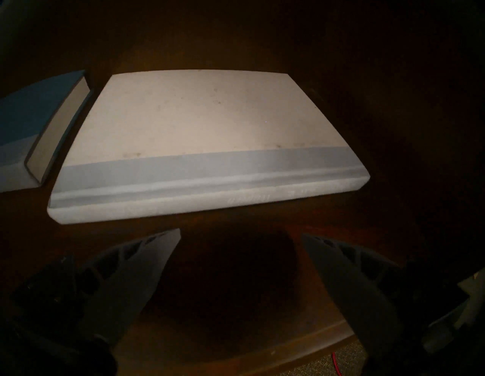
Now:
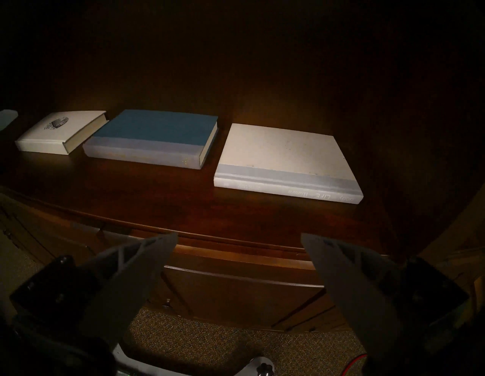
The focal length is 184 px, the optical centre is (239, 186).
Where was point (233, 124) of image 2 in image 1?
[113, 77]
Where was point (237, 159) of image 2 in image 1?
[107, 146]
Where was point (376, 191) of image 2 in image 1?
[375, 157]
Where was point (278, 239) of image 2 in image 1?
[223, 341]
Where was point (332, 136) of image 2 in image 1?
[287, 75]
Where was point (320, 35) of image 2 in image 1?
out of view
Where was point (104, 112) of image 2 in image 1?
out of view
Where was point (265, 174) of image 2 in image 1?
[168, 171]
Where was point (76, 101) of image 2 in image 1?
out of view
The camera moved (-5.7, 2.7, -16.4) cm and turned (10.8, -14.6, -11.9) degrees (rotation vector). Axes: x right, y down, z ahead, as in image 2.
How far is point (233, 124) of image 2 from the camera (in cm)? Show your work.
Match in image 1: (113, 77)
Lens distortion: too large to triangulate
Depth by eye ≈ 41.7 cm
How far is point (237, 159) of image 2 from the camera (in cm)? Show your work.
Match in image 1: (107, 146)
Lens distortion: too large to triangulate
Depth by eye ≈ 32.0 cm
